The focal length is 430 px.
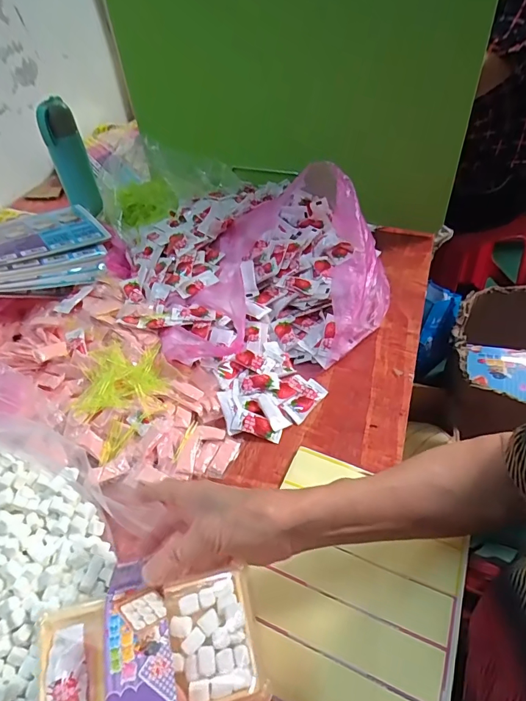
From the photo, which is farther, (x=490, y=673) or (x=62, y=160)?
(x=62, y=160)

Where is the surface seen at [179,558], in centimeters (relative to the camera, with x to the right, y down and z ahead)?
(-5.5, 13.7, 28.4)

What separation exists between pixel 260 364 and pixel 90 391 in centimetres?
20.4

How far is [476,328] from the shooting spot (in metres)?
1.195

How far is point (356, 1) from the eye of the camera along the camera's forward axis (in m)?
0.387

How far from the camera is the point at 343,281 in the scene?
55.6cm

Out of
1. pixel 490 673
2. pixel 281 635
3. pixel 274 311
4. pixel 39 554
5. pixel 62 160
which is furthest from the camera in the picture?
pixel 62 160

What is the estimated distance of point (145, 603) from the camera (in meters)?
0.272

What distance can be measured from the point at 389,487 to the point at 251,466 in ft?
0.561

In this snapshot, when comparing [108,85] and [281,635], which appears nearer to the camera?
[281,635]

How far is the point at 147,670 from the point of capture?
0.245 metres

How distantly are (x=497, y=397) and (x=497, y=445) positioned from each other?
65.1 cm

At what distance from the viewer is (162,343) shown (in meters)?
0.548

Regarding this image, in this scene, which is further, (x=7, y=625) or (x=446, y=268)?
(x=446, y=268)

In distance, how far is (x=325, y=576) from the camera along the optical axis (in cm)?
37.1

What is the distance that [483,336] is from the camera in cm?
120.1

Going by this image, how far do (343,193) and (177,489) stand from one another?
433 millimetres

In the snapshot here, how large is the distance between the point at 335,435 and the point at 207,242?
353 millimetres

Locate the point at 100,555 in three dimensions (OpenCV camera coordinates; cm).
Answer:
(-14.7, 18.5, 38.9)

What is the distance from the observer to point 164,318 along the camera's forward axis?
22.14 inches

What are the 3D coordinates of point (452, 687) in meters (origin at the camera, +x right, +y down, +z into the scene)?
(0.137, 0.244, 0.311)

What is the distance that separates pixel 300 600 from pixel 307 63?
24.91 inches

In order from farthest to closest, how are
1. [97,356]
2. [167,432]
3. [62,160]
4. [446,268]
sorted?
[446,268] > [62,160] > [97,356] > [167,432]
